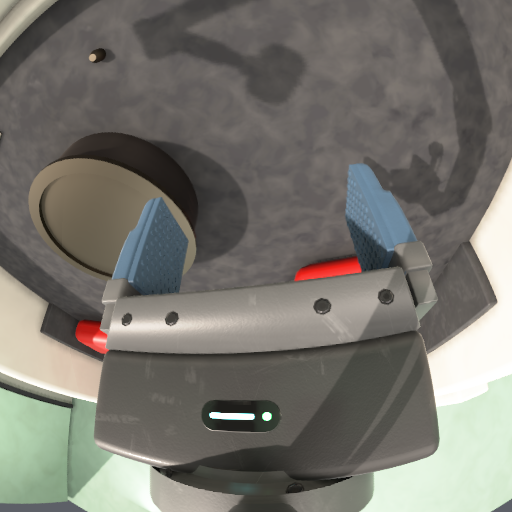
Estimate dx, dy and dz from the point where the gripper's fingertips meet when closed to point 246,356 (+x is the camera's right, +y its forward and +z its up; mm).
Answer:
(-3, -71, -52)

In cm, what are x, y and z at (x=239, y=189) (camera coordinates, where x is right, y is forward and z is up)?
(-3.1, 45.8, 12.6)

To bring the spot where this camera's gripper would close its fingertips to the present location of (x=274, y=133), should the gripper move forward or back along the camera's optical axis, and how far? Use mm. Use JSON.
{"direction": "forward", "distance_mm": 235}

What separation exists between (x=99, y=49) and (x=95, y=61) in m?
0.020

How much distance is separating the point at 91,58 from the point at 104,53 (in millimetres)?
22

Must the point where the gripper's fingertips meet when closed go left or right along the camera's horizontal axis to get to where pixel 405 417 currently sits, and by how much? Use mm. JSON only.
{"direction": "right", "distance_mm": 33}

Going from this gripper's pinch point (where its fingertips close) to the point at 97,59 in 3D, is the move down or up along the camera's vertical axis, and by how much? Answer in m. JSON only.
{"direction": "up", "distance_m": 0.250}

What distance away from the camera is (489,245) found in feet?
1.580

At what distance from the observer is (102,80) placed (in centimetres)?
26.1

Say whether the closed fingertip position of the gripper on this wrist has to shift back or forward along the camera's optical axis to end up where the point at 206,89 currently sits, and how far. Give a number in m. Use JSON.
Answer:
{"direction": "forward", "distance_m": 0.171}

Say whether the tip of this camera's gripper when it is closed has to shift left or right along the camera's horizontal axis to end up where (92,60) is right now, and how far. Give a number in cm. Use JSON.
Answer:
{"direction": "left", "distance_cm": 23.1}

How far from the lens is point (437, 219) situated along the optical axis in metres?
0.511

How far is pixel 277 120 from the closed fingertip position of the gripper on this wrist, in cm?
28.6

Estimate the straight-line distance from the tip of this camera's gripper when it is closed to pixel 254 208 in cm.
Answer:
37.7

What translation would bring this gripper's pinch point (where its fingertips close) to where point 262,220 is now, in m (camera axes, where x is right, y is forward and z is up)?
(0.013, 0.399, 0.049)

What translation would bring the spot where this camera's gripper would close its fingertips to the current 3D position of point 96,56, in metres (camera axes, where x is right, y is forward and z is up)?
(-0.223, 0.085, 0.251)

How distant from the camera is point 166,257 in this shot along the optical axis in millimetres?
119

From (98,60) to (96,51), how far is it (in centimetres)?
1.5

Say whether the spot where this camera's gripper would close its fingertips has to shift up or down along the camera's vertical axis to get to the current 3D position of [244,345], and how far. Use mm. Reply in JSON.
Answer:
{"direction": "down", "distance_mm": 49}

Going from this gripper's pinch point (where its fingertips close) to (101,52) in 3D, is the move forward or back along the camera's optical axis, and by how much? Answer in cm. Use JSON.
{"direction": "forward", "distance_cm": 8.7}
